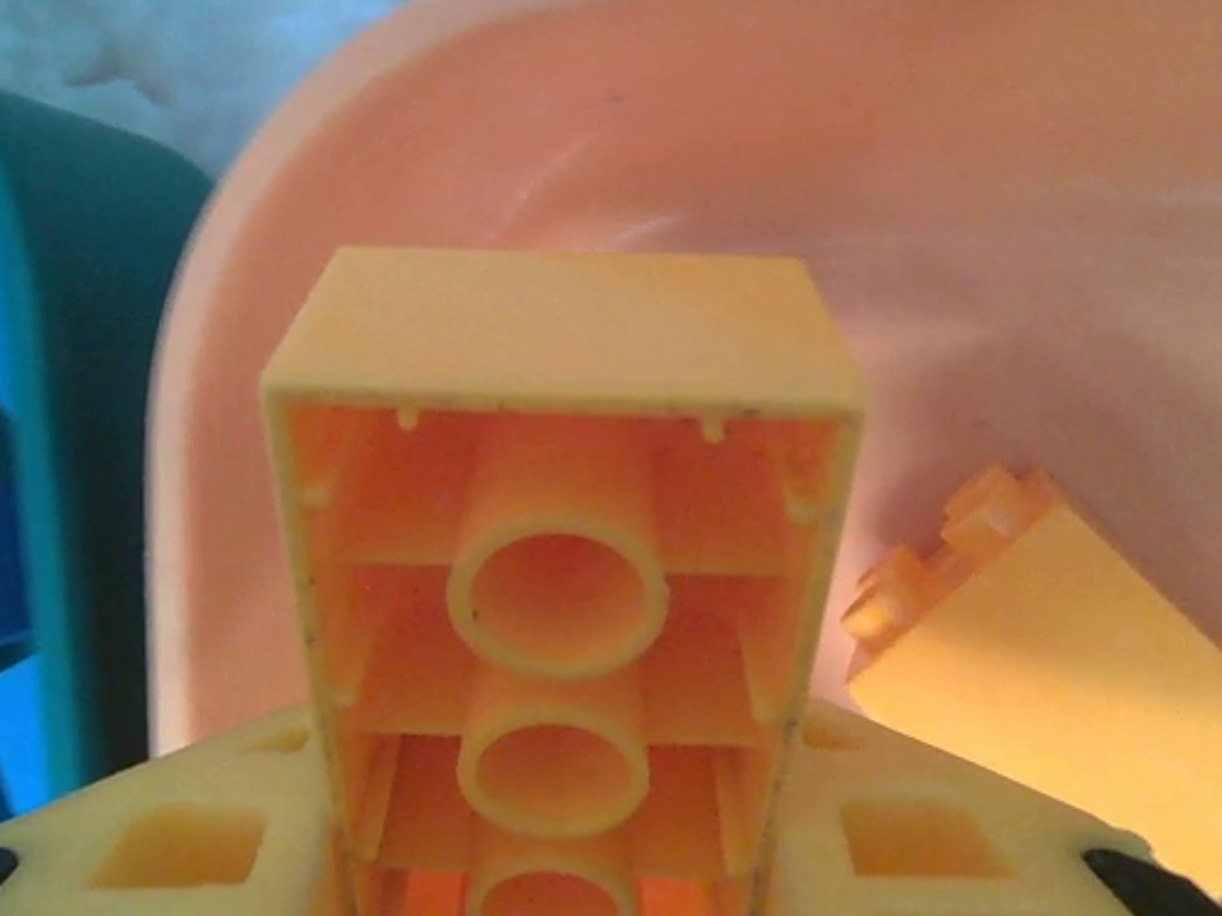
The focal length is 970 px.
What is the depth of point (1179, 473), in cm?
12.2
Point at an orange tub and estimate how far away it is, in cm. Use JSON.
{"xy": [1027, 101], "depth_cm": 10.0}
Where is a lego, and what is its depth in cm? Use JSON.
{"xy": [564, 469], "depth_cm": 5.5}
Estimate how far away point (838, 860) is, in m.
0.063
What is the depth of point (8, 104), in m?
0.128
